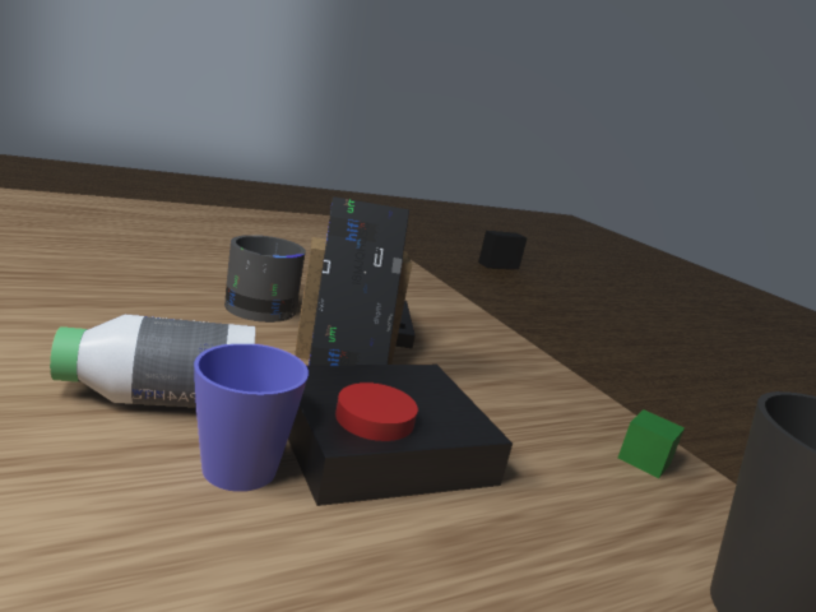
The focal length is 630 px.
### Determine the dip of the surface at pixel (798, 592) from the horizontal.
83 degrees

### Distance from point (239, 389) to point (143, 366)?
5cm

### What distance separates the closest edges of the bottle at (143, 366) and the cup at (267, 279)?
11cm

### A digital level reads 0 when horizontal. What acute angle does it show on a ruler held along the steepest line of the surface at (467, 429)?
0 degrees

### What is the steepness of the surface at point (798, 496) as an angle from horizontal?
83 degrees

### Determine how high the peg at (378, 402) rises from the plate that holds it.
1cm

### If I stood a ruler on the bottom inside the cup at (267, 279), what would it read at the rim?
5cm

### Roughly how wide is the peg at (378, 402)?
4cm

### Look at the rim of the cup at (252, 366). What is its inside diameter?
5cm

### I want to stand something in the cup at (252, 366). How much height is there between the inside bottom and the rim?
5cm

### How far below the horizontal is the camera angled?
19 degrees

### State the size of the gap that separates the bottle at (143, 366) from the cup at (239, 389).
2cm

